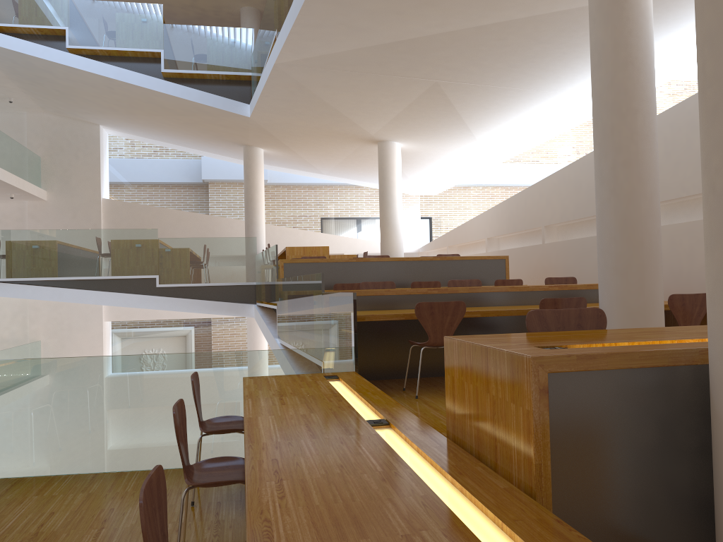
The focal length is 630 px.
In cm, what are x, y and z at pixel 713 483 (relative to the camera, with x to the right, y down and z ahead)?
(103, 62, 183)

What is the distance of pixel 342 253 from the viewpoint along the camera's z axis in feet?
50.8

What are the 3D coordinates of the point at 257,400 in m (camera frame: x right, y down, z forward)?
(-0.55, 0.68, 3.28)

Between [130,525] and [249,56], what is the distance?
9041 millimetres

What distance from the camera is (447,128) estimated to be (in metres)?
10.1

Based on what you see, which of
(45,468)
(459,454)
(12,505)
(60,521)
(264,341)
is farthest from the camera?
(264,341)

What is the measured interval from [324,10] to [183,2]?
8.81 metres

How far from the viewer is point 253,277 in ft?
34.8

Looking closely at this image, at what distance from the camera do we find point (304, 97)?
9001 millimetres

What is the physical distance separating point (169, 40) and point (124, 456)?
8.27m

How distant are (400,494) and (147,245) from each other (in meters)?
9.34

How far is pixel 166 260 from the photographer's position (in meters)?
10.3

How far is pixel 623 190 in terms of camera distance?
14.2 feet

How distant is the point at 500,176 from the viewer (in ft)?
36.4

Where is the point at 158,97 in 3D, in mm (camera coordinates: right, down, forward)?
(-3485, -2988, 10749)

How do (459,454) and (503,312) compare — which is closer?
(459,454)

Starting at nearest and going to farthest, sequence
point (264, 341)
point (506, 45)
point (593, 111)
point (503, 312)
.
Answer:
point (593, 111) → point (503, 312) → point (506, 45) → point (264, 341)

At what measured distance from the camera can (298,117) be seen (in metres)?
10.3

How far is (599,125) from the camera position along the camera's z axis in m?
4.47

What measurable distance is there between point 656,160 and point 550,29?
2516 mm

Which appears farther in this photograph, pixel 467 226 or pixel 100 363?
pixel 467 226

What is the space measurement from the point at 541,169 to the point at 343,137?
3.69 m
